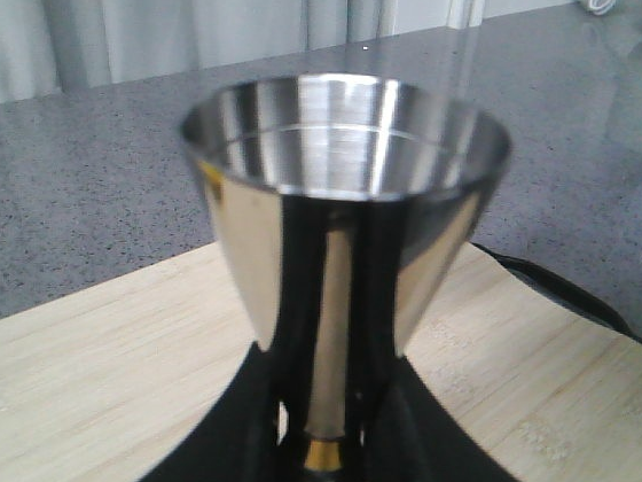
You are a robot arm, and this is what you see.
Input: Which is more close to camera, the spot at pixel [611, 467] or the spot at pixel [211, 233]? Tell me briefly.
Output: Closer: the spot at pixel [611, 467]
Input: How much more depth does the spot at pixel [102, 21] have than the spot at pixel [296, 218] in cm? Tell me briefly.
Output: 47 centimeters more distance.
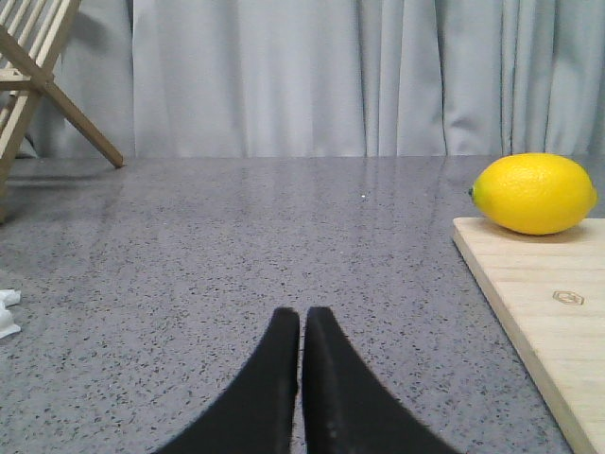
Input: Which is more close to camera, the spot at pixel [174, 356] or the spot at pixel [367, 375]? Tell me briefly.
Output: Closer: the spot at pixel [367, 375]
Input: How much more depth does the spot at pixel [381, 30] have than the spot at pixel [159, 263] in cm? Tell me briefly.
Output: 28 centimeters more distance.
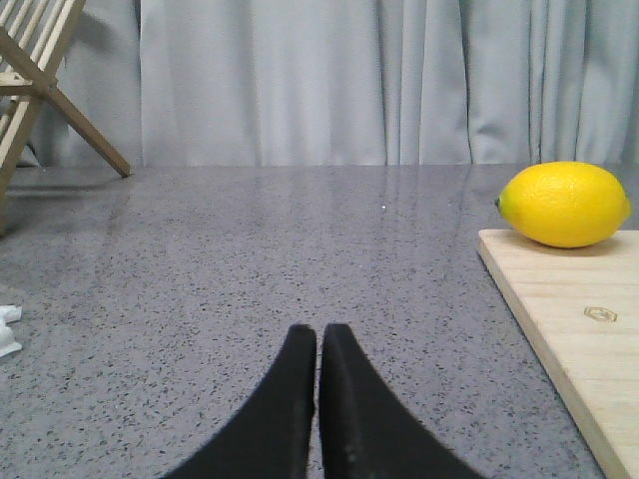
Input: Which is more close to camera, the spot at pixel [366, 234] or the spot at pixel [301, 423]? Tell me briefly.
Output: Closer: the spot at pixel [301, 423]
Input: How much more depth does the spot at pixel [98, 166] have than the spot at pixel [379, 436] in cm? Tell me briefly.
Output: 68 centimeters more distance.
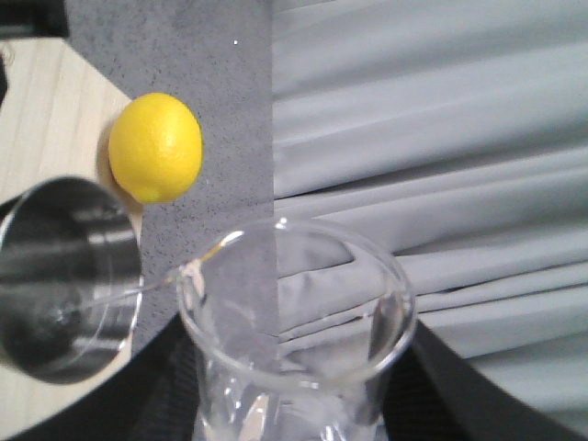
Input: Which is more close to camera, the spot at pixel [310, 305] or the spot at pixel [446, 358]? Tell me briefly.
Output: Closer: the spot at pixel [446, 358]
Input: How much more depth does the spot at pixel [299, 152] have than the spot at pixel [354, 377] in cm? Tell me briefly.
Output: 64 centimeters more distance.
